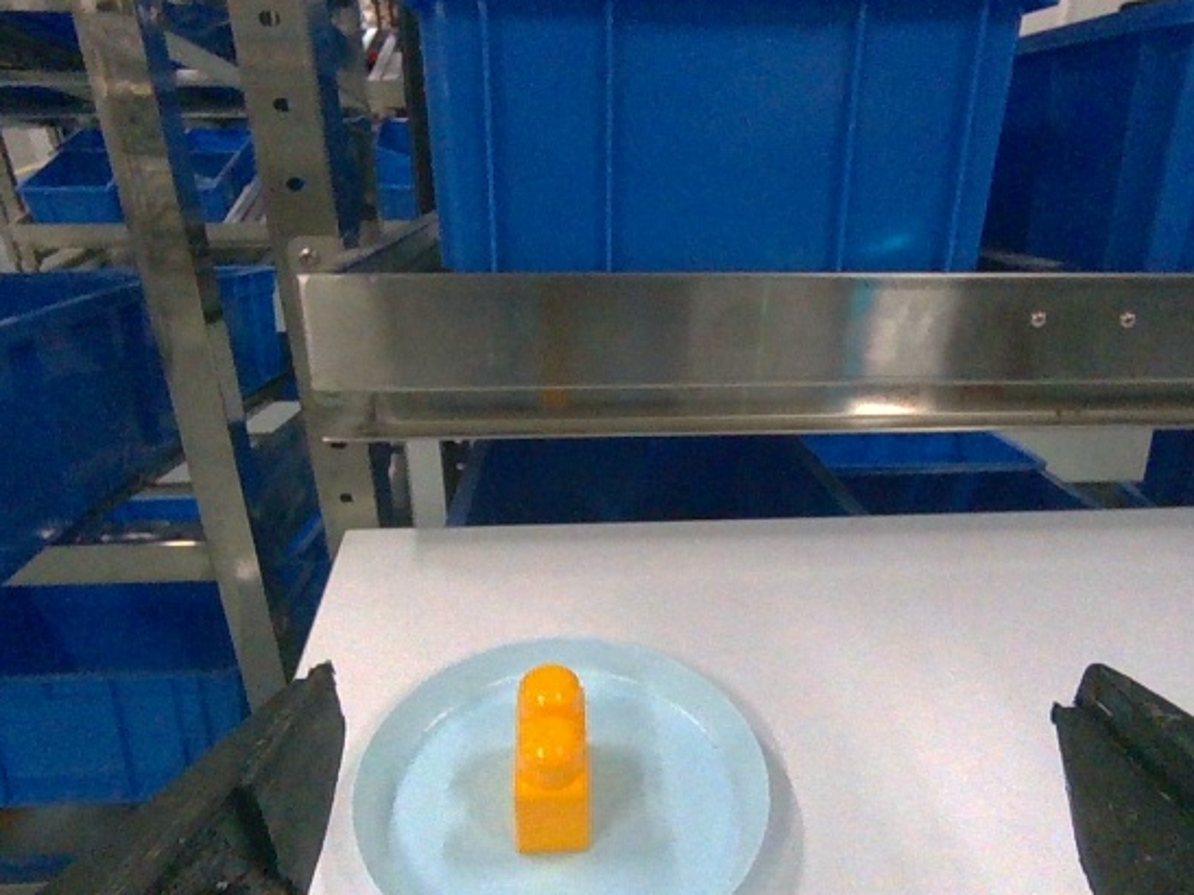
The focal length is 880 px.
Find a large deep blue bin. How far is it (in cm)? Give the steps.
Position in the image: (658, 121)
Edge pixels: (431, 120), (1000, 120)
Apparent span = 1000 − 431 = 569 px
True span ≈ 31.7 cm
Distance from the camera = focal length × true span / apparent span = 880 × 31.7 / 569 = 49.0 cm
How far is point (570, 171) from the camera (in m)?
0.485
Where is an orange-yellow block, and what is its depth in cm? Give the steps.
Position in the image: (551, 793)
Edge pixels: (553, 664), (553, 850)
Apparent span = 850 − 664 = 186 px
True span ≈ 7.8 cm
Distance from the camera = focal length × true span / apparent span = 880 × 7.8 / 186 = 36.9 cm
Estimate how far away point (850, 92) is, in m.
0.475
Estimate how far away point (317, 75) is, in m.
0.561
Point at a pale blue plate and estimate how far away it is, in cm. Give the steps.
Position in the image: (677, 756)
Edge pixels: (354, 805), (767, 805)
Apparent span = 767 − 354 = 413 px
True span ≈ 17.9 cm
Distance from the camera = focal length × true span / apparent span = 880 × 17.9 / 413 = 38.1 cm
